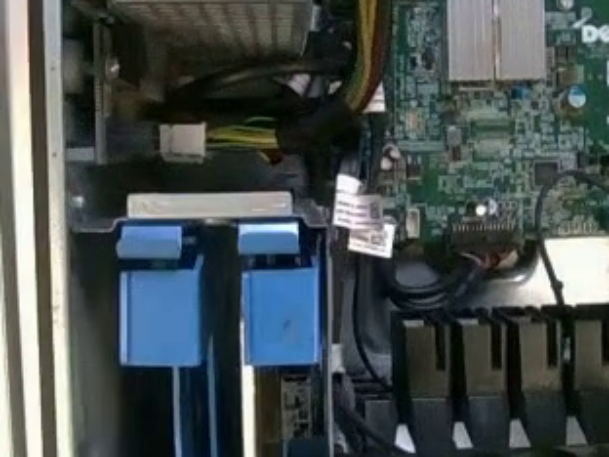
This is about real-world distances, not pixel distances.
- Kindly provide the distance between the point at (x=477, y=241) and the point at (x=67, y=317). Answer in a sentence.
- The straight-line distance between the point at (x=477, y=241) and the point at (x=67, y=317) is 202 millimetres.
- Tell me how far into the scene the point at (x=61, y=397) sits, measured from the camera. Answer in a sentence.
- From the lens, the point at (x=61, y=397) is about 195 millimetres away.
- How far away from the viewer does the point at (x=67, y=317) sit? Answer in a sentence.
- Measured from the camera, the point at (x=67, y=317) is 194 millimetres away.
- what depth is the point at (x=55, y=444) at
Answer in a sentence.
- The camera sees the point at (x=55, y=444) at a depth of 196 millimetres.
